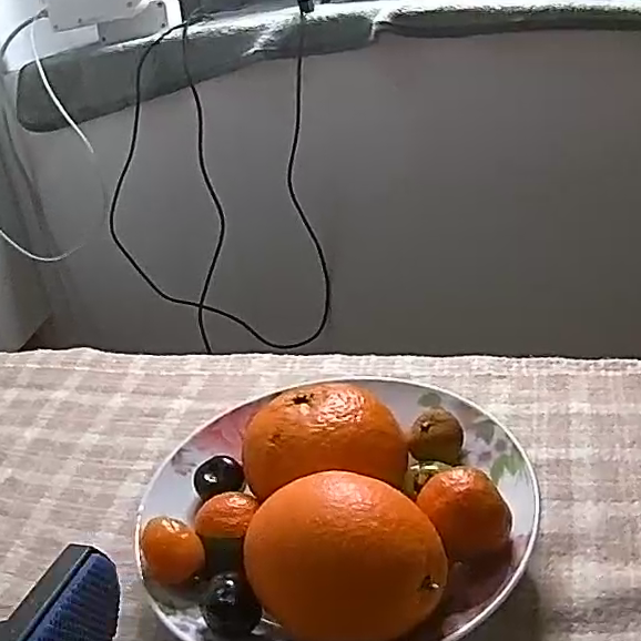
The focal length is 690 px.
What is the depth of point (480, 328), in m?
0.742
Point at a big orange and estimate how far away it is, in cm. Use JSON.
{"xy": [344, 560], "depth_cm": 21.7}
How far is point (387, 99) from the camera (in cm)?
61.7
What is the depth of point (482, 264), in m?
0.699
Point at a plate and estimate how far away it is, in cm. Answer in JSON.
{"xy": [479, 590], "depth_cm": 25.5}
